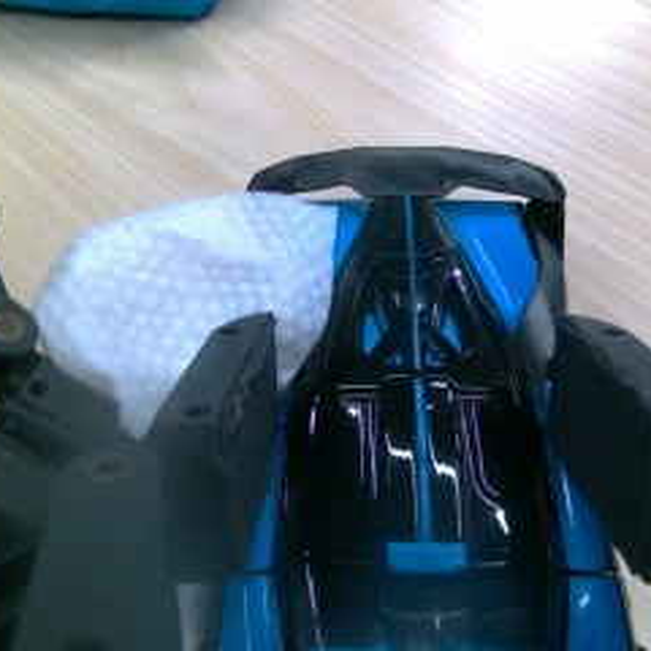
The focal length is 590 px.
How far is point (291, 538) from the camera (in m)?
0.09
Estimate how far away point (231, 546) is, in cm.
6.6
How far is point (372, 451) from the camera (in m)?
0.09
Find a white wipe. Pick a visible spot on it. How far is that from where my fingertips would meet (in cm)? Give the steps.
Where the fingertips would meet: at (409, 359), depth ≈ 11.2 cm
White wipe: at (174, 269), depth ≈ 10.2 cm
Ahead = object depth - fingertip depth = 10.2 - 11.2 = -1.0 cm
Right of the fingertips ≈ -4.1 cm
Down from the fingertips ≈ -1.6 cm
Distance = sqrt(ahead^2 + right^2 + down^2) = sqrt((-1.0)^2 + (-4.1)^2 + (-1.6)^2) = 4.5 cm
